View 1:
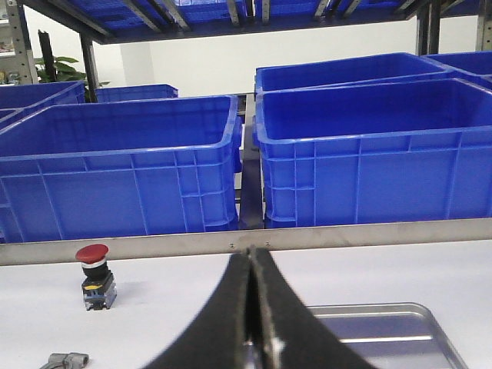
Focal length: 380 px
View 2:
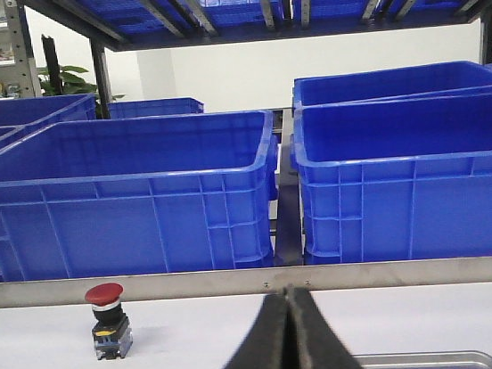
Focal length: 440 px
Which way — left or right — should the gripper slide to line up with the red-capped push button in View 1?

Left.

